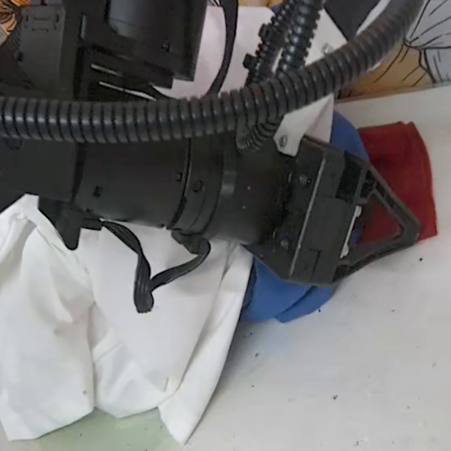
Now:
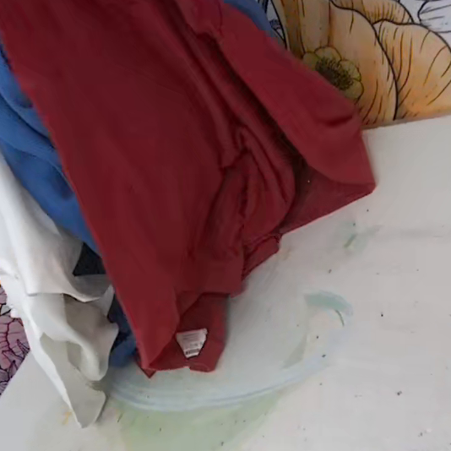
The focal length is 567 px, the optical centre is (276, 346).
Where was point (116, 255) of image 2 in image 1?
moved
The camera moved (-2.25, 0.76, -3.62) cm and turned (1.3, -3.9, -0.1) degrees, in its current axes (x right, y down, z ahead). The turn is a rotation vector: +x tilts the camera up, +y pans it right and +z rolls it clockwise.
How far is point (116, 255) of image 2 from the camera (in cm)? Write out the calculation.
Same point in image 1: it moved, so can't triangulate
Depth by eye: about 41.5 cm
